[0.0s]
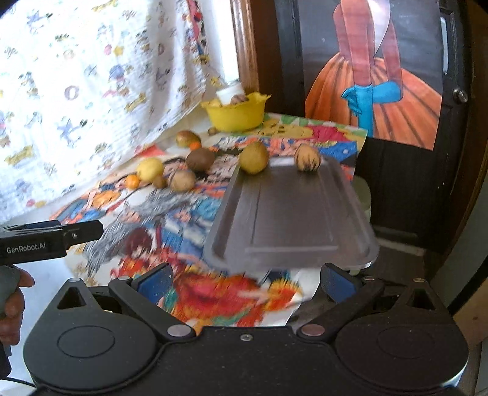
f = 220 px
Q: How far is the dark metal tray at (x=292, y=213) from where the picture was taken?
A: 325 mm.
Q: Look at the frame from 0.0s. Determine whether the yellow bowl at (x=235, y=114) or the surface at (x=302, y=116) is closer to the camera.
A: The closer one is the yellow bowl at (x=235, y=114).
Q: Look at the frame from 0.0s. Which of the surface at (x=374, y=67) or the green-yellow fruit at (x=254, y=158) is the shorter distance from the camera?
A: The nearer one is the green-yellow fruit at (x=254, y=158).
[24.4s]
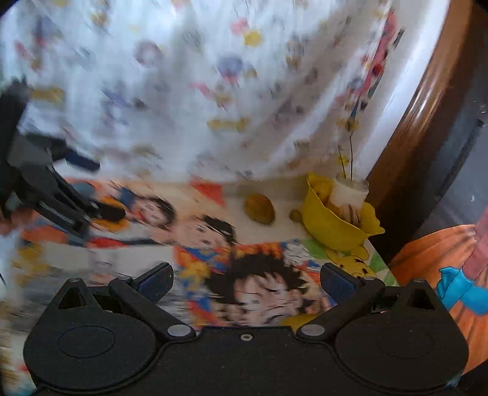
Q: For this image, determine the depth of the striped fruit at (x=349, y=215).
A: Maybe 440 mm.
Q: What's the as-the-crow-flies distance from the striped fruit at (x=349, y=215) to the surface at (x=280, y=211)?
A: 153 mm
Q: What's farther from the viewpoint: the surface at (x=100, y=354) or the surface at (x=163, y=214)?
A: The farther one is the surface at (x=163, y=214).
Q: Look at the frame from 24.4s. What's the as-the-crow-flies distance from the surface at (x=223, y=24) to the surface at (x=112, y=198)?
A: I'd say 323 mm.
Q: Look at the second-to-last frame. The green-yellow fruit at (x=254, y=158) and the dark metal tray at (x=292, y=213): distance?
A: Straight line: 150 mm.
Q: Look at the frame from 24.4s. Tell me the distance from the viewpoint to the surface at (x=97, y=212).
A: The depth is 294 mm.
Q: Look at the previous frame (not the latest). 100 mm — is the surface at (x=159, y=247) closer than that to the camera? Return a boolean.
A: false
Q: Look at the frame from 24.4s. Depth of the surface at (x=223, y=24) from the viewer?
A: Roughly 256 mm.
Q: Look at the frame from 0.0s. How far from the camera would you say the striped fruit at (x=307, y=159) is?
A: Close to 401 mm.
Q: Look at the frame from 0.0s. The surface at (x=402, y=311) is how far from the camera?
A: Roughly 56 mm.
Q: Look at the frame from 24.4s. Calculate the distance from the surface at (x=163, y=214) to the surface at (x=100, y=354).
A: roughly 337 mm
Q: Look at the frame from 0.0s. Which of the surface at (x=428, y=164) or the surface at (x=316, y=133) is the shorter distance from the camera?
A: The surface at (x=316, y=133) is closer.
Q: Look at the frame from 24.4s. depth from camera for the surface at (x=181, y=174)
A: Roughly 430 mm from the viewpoint.
